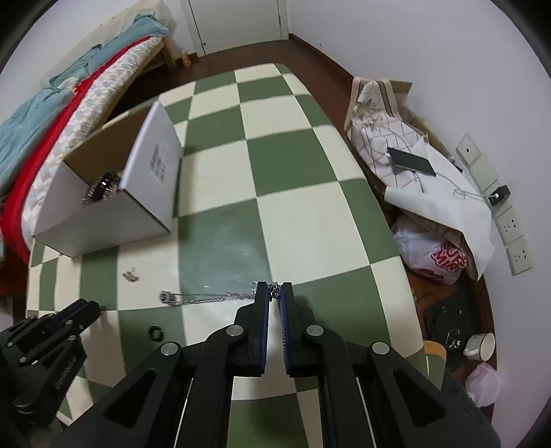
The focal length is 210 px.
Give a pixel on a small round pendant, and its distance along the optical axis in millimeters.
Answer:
(167, 296), 150 millimeters

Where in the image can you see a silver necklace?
(213, 296)

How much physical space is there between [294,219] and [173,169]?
13.0 cm

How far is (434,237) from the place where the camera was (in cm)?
42.5

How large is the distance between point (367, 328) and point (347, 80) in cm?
131.4

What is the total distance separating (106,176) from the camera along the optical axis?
195 millimetres

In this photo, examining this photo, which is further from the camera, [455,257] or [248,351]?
[455,257]

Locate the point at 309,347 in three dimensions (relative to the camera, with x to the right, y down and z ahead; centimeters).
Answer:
(1.3, 4.0, 6.7)

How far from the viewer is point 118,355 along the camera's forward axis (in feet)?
0.43

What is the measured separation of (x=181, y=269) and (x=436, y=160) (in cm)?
68.7

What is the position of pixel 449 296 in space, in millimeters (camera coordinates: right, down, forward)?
(556, 197, 479)

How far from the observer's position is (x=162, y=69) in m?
1.42

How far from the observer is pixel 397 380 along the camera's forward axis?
0.05 m

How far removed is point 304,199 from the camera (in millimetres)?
173

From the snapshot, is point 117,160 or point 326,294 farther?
point 117,160

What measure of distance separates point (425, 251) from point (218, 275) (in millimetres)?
522

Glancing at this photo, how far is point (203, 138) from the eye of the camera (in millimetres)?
220

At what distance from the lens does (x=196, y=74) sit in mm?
1224

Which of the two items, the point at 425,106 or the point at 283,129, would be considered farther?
the point at 425,106
